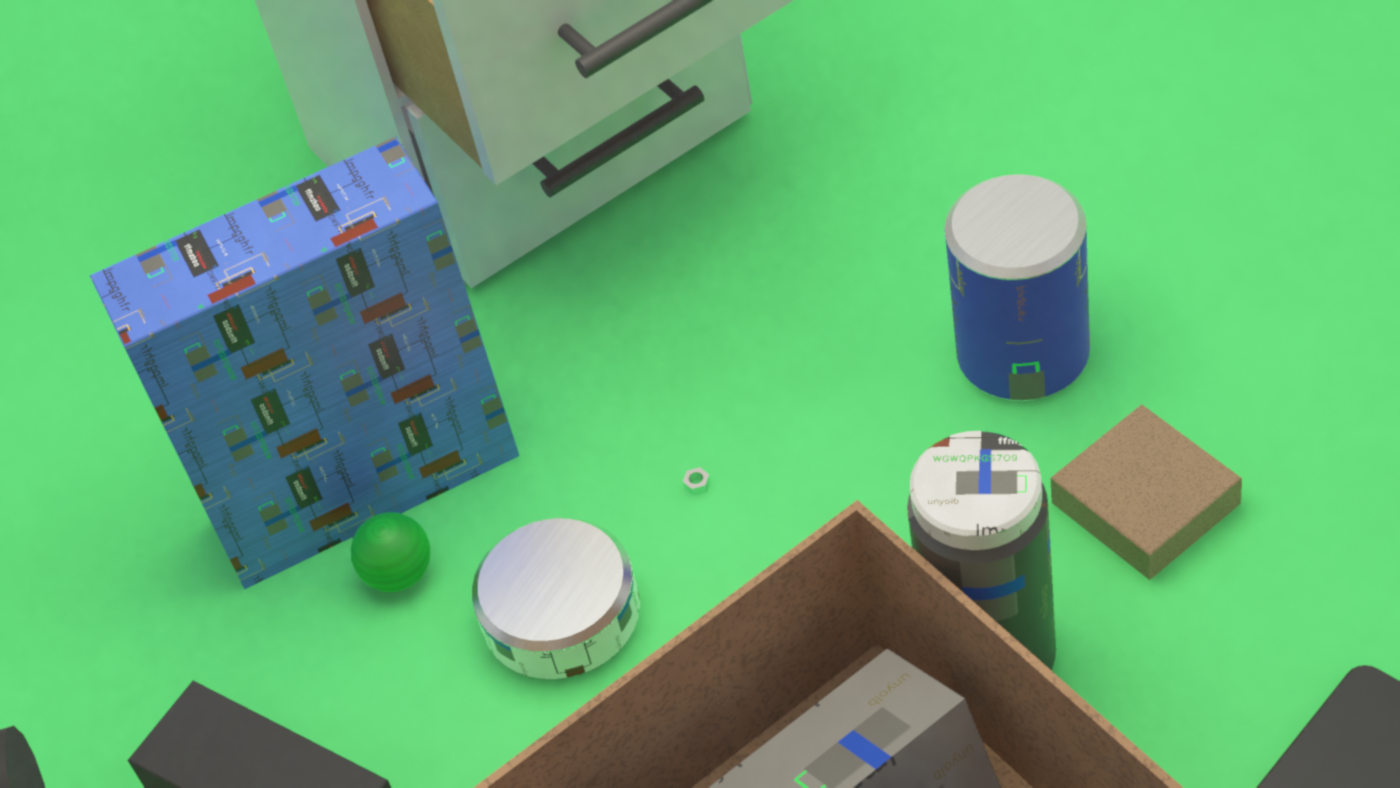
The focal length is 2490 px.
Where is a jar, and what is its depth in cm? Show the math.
Position in the image: (988, 531)
Edge pixels: (921, 555), (1050, 548)
Size in the image = sqrt((1050 - 921)^2 + (555 - 548)^2) = 129 px
Actual size ≈ 6.2 cm
Depth = focal length * actual size / size in the image = 2490 * 6.2 / 129 = 119.7 cm
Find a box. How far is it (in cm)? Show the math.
Position in the image: (1146, 491)
Edge pixels: (1090, 445), (1202, 534)
Size in the image = sqrt((1202 - 1090)^2 + (534 - 445)^2) = 143 px
Actual size ≈ 7.5 cm
Depth = focal length * actual size / size in the image = 2490 * 7.5 / 143 = 130.6 cm
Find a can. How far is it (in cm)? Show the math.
Position in the image: (556, 598)
Edge pixels: (478, 620), (633, 576)
Size in the image = sqrt((633 - 478)^2 + (620 - 576)^2) = 161 px
Actual size ≈ 8.3 cm
Depth = focal length * actual size / size in the image = 2490 * 8.3 / 161 = 128.4 cm
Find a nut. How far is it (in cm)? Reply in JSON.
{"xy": [695, 476], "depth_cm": 136.8}
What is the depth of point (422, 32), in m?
1.272
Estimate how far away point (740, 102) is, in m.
1.522
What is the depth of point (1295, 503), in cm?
130.5
